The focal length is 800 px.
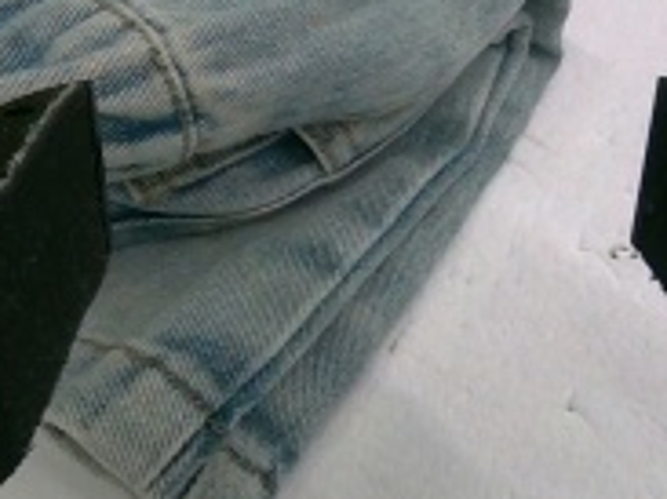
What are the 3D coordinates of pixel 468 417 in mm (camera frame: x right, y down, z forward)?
(27, 33, 164)

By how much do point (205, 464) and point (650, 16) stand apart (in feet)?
0.570

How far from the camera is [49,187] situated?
91 mm

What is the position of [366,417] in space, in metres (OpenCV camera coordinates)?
(0.006, 0.033, 0.164)

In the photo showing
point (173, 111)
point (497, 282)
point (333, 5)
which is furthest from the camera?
point (497, 282)

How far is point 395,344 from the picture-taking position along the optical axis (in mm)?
172

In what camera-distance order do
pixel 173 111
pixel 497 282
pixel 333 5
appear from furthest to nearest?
pixel 497 282, pixel 333 5, pixel 173 111

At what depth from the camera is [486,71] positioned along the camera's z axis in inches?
7.43

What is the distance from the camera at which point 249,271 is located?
0.166m

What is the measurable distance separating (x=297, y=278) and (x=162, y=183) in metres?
0.034

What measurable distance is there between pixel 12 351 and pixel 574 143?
6.12 inches

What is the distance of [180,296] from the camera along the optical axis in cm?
16.4

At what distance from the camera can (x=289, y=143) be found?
168mm

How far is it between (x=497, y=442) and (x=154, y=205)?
8.3 centimetres

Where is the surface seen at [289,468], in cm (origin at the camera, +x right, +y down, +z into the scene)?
(-0.9, 4.2, 15.8)

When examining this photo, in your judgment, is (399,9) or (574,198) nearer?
(399,9)

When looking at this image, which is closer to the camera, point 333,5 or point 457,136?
point 333,5

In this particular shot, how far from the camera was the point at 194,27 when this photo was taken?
0.459ft

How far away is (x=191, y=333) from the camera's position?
0.516 feet

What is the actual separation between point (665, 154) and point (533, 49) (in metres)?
0.110

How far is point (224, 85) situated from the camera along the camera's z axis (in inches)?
5.43

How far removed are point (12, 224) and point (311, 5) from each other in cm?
9.0
